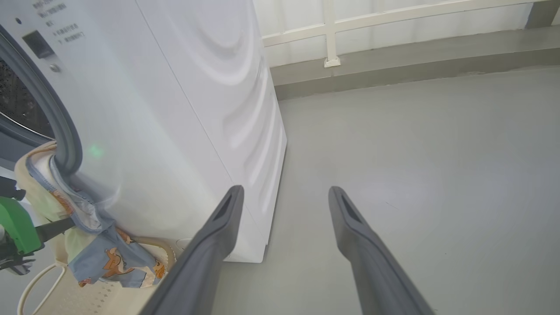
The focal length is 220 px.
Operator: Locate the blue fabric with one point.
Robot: (x=104, y=258)
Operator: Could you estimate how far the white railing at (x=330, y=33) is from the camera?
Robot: 92.2cm
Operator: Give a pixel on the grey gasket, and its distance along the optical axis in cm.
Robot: (x=61, y=127), 26.6cm
